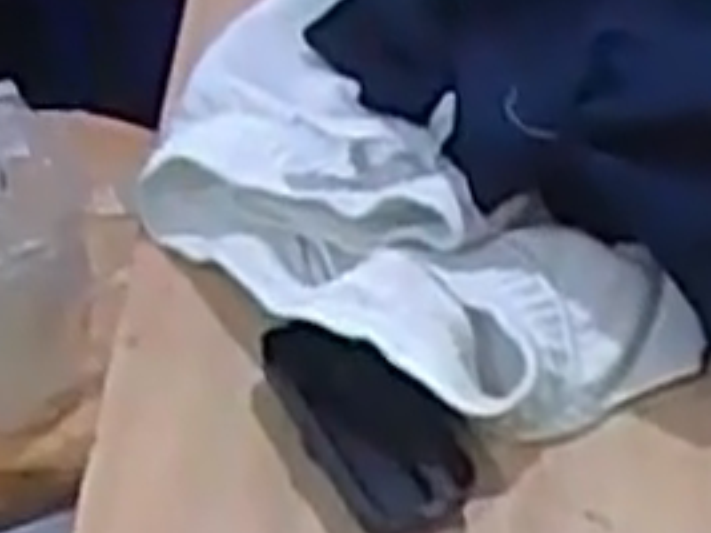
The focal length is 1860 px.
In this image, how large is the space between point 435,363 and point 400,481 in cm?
5.2

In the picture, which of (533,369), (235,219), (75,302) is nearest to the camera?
(533,369)

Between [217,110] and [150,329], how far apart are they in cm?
11.2

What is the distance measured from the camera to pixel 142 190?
2.887ft

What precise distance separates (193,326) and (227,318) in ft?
0.053

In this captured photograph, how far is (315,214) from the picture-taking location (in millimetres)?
838

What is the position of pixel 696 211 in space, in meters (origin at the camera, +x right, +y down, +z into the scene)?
(0.140, -0.023, 0.782)

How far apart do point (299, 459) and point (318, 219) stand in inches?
4.66

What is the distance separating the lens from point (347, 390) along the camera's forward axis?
2.569 ft

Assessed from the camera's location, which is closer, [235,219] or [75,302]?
[235,219]

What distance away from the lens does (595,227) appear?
0.811m

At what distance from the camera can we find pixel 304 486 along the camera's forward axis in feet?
2.525

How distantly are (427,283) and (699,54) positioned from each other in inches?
6.17

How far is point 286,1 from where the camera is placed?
3.210ft

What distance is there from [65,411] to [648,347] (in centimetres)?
38.8

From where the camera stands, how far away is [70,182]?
3.319ft

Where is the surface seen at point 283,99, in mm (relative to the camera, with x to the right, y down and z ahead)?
(-33, -77, 852)

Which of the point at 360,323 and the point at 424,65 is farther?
the point at 424,65

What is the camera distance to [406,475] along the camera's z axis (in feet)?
2.474

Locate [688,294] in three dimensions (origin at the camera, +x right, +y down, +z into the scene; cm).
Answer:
(14.0, 1.2, 79.9)

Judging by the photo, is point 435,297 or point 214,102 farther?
point 214,102

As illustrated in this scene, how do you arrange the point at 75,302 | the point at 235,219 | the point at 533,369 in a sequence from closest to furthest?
the point at 533,369, the point at 235,219, the point at 75,302

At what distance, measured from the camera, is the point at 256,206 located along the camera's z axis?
854 millimetres
